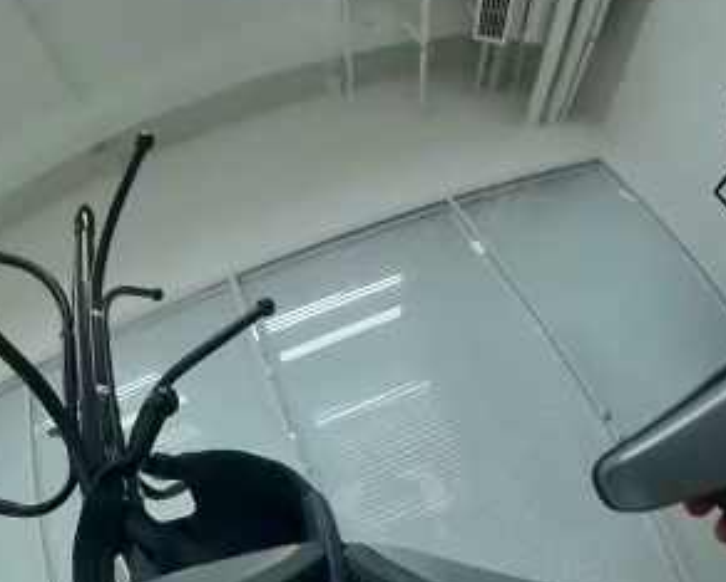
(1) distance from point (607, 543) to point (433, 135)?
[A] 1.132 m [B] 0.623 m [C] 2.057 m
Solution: [C]
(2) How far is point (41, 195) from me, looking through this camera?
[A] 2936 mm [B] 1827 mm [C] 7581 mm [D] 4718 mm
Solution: [B]
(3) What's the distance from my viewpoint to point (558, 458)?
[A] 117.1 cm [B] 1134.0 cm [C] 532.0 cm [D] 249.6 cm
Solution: [A]
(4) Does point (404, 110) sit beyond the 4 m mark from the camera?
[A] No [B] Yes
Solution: [A]
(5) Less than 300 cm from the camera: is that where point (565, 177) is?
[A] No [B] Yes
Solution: [B]
